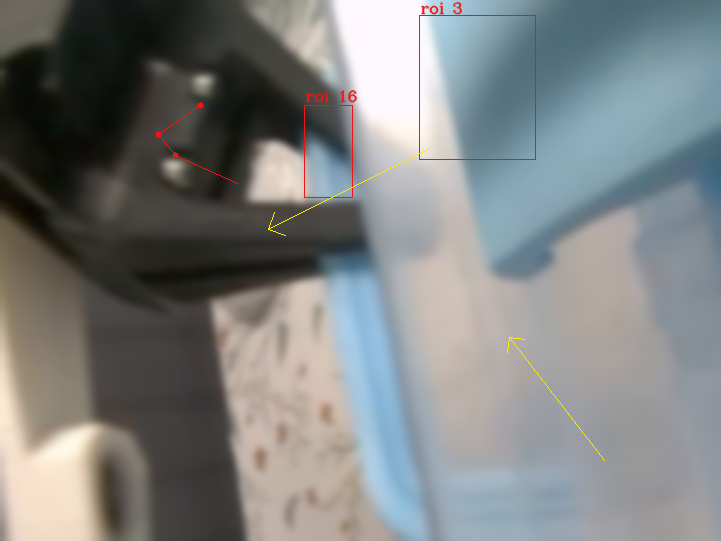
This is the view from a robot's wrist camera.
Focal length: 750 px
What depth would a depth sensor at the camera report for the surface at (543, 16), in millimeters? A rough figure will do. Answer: Approx. 103 mm
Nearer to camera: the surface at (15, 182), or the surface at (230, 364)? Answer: The surface at (15, 182)
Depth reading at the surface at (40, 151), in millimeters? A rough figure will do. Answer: Approx. 174 mm
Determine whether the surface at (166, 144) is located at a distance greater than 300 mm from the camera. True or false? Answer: False
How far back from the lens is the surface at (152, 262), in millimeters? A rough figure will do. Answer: Approx. 189 mm
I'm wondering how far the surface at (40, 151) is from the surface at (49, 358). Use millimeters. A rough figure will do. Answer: Approx. 45 mm
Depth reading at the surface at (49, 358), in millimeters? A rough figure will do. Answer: Approx. 184 mm
